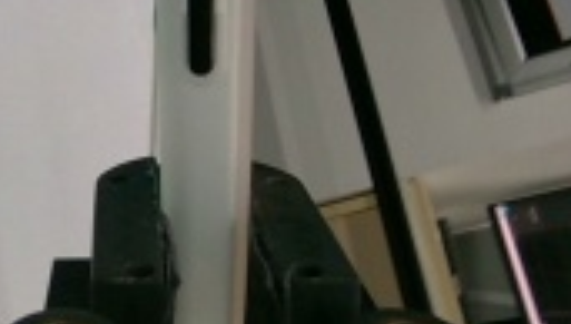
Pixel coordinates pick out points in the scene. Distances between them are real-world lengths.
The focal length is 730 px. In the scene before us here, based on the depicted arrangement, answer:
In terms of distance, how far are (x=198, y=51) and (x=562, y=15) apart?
63.06 inches

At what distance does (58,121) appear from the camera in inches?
12.90

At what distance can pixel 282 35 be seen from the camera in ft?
5.524

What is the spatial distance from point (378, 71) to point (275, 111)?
9.11 inches

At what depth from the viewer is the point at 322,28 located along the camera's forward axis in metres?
1.669

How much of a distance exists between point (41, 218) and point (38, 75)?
0.073 meters

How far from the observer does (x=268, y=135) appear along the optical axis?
1627mm

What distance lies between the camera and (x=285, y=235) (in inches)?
3.53

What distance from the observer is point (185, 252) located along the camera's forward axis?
8.5cm

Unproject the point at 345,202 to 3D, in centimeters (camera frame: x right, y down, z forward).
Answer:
(11.5, 8.4, 156.2)

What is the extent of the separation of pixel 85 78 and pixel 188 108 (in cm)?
31.2

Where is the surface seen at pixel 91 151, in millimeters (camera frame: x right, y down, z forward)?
(-99, -5, 358)

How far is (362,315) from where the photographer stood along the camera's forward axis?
0.262 ft

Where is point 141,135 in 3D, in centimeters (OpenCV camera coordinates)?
(-8.7, -1.6, 43.2)

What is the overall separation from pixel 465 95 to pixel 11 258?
1.369 metres

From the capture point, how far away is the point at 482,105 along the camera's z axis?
5.027ft

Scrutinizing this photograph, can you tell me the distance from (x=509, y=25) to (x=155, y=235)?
1549 millimetres

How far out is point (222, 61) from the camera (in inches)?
3.05
